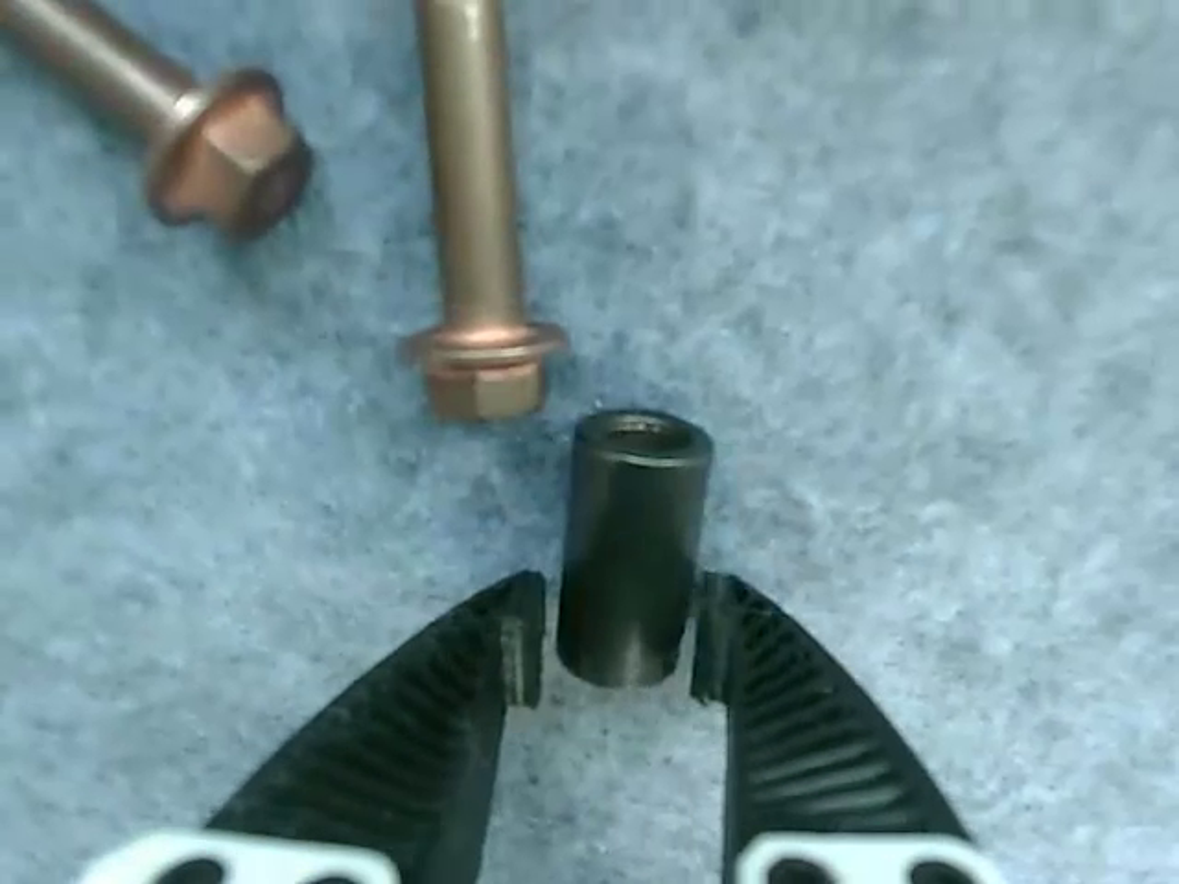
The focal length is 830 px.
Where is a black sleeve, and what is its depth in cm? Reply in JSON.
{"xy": [636, 536], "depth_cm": 10.2}
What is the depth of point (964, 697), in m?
0.129
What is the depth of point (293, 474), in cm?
11.7
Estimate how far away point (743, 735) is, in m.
0.090
